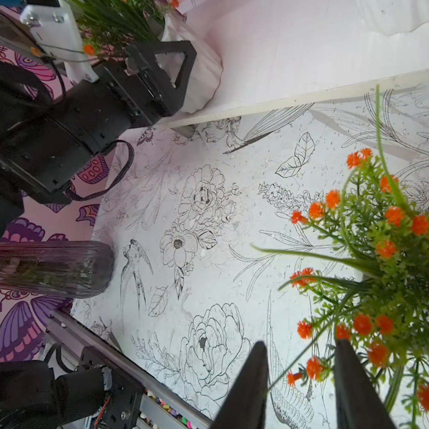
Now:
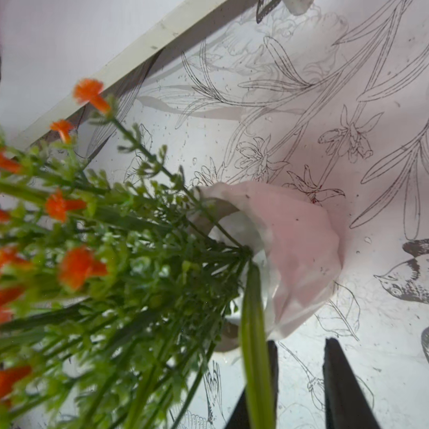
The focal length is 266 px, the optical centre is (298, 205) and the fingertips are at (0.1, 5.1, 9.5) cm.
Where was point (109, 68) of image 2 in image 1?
[327, 93]
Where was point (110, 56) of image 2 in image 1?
[333, 85]
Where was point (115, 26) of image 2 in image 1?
[345, 63]
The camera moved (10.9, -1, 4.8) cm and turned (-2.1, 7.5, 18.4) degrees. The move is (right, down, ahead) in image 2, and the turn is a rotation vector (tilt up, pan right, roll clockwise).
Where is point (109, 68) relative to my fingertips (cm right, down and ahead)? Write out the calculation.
Match in image 1: (327, 93)
Lens distortion: small
Without the rotation = (327, 93) rotated by (2.1, -7.5, -18.4) degrees = (254, 83)
Parallax in x = 254 - 109 = 145 px
Pixels from centre = 254 - 298 = -44 px
Depth = (focal length · move right - pixels from centre · move ahead) / parallax = (266 · 10.9 - (-44) · 4.8) / 145 = (2899.4 - (-211.2)) / 145 = 3110.6 / 145 = 21.5 cm
Right of the camera ≈ -15.4 cm
Down from the camera ≈ -10.3 cm
Offset = (right, down, depth) - fingertips = (-15.4, -10.3, 21.5) - (0.1, 5.1, 9.5) = (-15.5, -15.4, 12.0) cm
If I closed now, would that point be between the fingertips? no
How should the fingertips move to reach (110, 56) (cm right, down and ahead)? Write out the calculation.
Match in image 1: (333, 85)
Lens distortion: small
Without the rotation = (333, 85) rotated by (2.1, -7.5, -18.4) degrees = (257, 74)
Parallax in x = 257 - 110 = 147 px
Pixels from centre = 257 - 298 = -41 px
Depth = (focal length · move right - pixels from centre · move ahead) / parallax = (266 · 10.9 - (-41) · 4.8) / 147 = (2899.4 - (-196.8)) / 147 = 3096.2 / 147 = 21.1 cm
Right of the camera ≈ -15.0 cm
Down from the camera ≈ -11.0 cm
Offset = (right, down, depth) - fingertips = (-15.0, -11.0, 21.1) - (0.1, 5.1, 9.5) = (-15.1, -16.1, 11.6) cm
If I closed now, would that point be between the fingertips? no
